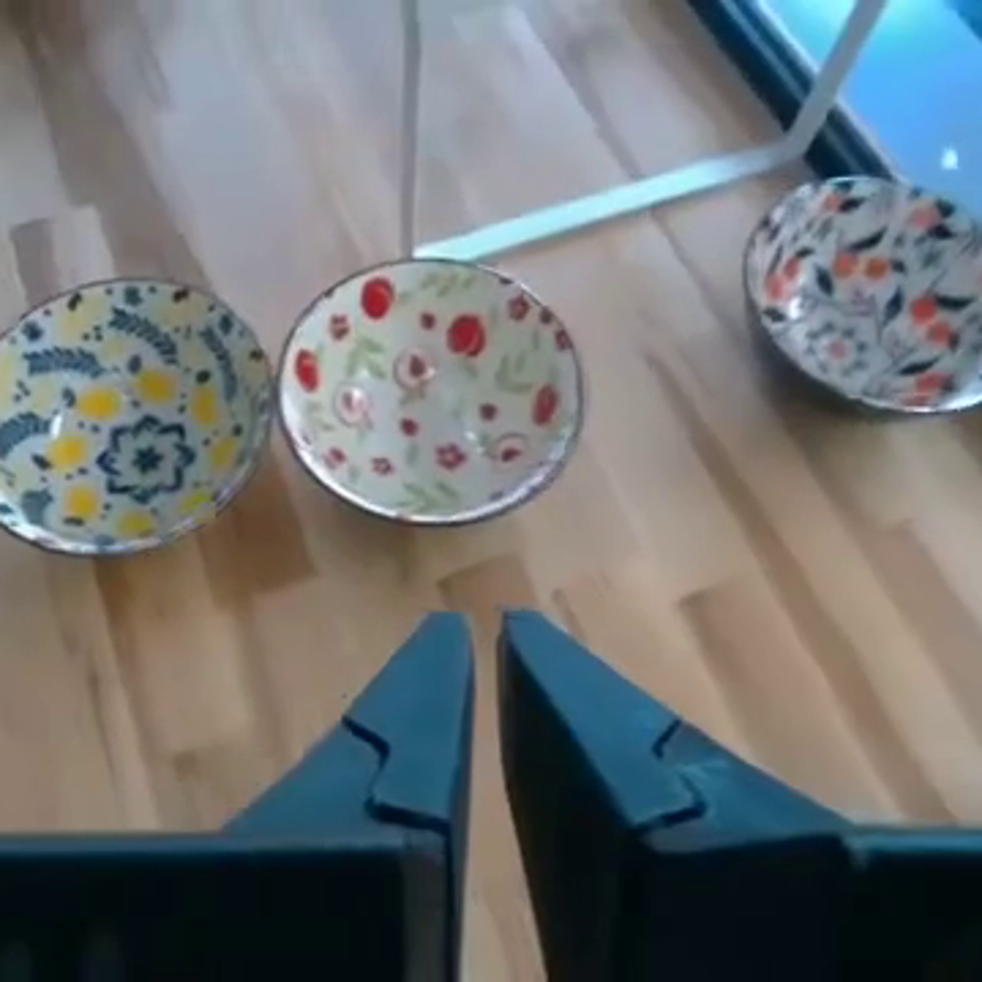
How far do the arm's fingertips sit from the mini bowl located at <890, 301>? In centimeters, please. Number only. 39.2
